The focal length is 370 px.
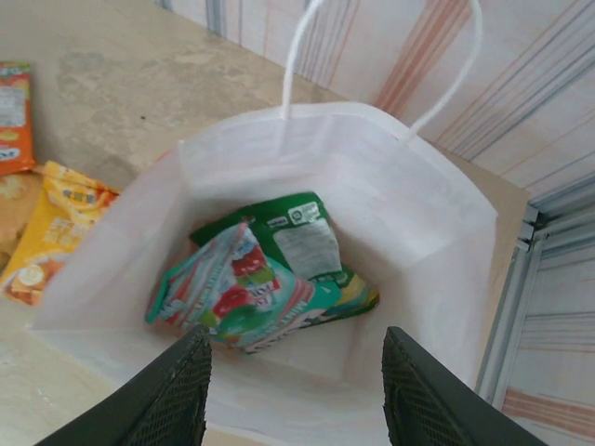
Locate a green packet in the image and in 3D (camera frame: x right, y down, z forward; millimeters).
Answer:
[301, 242], at (6, 20, 344)

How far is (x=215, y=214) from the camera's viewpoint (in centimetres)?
33.9

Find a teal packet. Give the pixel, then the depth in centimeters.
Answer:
(232, 294), 31.7 centimeters

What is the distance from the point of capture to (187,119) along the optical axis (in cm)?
48.1

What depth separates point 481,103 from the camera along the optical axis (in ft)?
1.403

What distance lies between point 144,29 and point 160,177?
1.331 ft

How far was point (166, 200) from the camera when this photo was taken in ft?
0.791

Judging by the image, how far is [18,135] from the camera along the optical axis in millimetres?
413

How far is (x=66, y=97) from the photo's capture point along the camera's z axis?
1.532 ft

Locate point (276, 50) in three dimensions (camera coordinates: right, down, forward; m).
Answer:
(-0.026, -0.235, 0.504)

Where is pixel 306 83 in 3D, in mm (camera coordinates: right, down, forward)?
(16, -197, 523)

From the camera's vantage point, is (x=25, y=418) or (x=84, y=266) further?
(x=25, y=418)

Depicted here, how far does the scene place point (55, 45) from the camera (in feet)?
1.595

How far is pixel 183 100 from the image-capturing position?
48.8 centimetres

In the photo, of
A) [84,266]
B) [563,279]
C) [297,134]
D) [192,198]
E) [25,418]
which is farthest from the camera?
[563,279]

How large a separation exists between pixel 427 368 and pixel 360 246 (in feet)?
0.879

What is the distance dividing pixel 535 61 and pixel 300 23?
255 mm

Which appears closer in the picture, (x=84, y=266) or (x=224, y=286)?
(x=84, y=266)

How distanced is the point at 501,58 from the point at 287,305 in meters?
0.326
